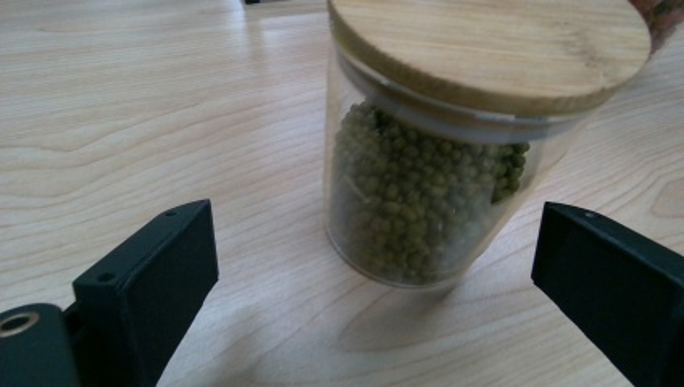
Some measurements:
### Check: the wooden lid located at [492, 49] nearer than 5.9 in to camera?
yep

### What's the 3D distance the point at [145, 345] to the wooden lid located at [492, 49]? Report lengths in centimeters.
8.3 cm

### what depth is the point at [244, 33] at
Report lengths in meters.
0.217 m

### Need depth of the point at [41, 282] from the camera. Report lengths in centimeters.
11.9 cm

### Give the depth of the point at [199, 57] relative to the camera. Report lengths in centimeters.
19.9 cm

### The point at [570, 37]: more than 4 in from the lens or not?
nope

